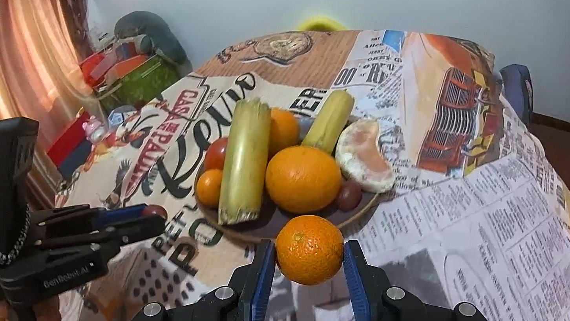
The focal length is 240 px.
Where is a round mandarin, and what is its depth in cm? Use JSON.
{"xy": [309, 255], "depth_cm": 11.1}
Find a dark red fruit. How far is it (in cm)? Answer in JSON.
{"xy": [349, 195], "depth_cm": 19.7}
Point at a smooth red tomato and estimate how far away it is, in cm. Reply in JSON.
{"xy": [217, 153], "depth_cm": 21.9}
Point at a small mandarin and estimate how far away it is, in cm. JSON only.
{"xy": [209, 187], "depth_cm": 19.9}
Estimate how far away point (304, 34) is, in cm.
49.8
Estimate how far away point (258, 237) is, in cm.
18.0
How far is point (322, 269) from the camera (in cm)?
11.2
